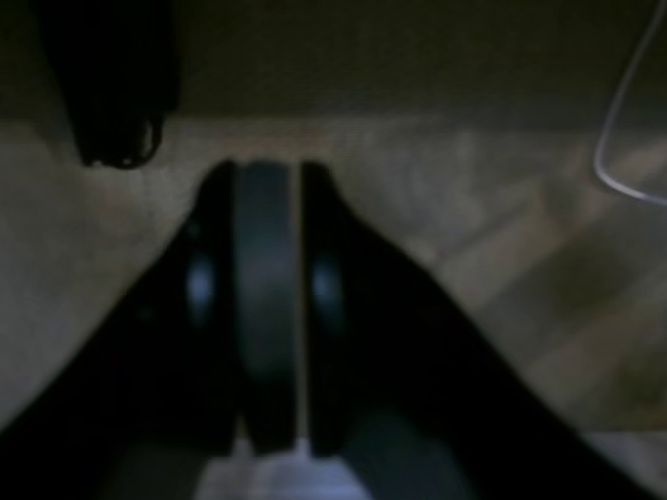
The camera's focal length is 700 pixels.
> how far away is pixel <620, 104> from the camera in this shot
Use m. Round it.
0.77 meters.
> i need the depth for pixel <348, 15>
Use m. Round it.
0.67 meters.
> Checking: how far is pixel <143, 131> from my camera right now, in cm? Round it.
69 centimeters.
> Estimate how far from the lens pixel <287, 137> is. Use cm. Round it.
75 centimeters.
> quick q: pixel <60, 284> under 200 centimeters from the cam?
Yes.
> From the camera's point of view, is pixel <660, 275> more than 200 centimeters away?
No.
